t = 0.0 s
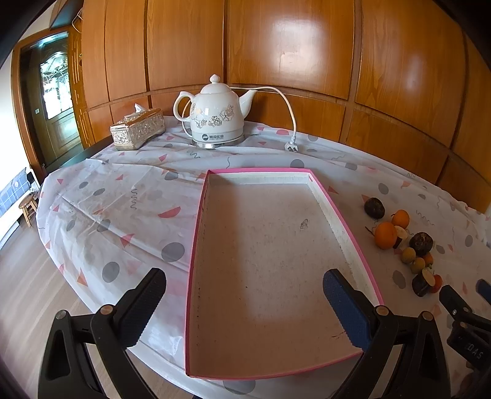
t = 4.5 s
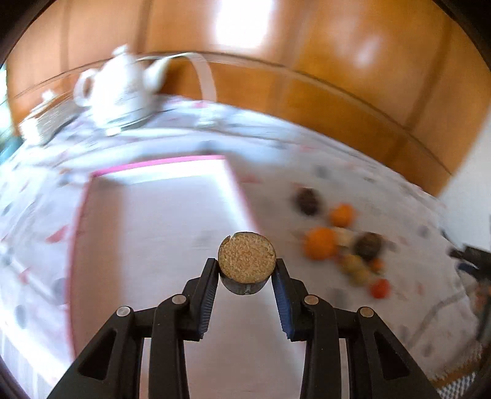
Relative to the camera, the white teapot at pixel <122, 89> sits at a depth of 250 mm.
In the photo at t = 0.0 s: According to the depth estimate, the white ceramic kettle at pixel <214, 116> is 412 mm from the camera.
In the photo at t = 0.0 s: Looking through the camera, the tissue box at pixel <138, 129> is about 477 mm away.
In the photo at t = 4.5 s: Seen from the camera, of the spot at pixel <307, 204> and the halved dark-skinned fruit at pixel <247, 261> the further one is the spot at pixel <307, 204>.
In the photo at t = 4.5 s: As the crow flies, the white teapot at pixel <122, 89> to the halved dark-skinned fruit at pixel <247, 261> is 388 mm.
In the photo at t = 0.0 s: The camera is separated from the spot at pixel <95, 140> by 982 mm.
